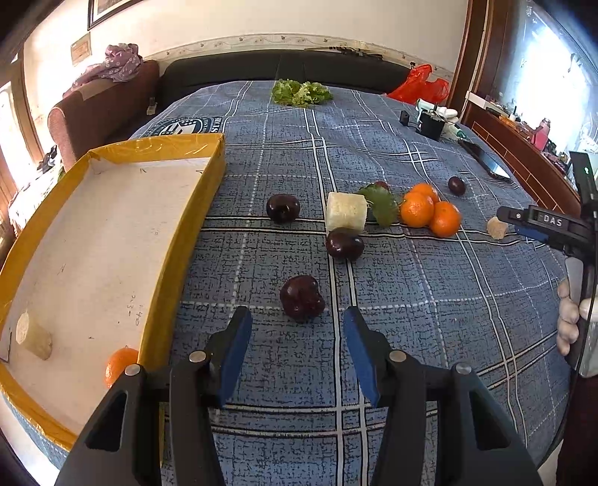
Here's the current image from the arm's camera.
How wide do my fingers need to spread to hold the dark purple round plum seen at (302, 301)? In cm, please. Somewhere near 2.4 cm.
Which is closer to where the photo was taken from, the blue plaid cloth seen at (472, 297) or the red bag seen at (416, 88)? The blue plaid cloth sits closer.
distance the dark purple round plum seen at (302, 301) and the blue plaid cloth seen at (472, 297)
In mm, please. Straight line: 161 mm.
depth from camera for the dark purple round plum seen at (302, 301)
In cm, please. Estimated at 13.8 cm.
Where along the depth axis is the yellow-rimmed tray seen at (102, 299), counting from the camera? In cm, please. It's about 13.2 cm away.
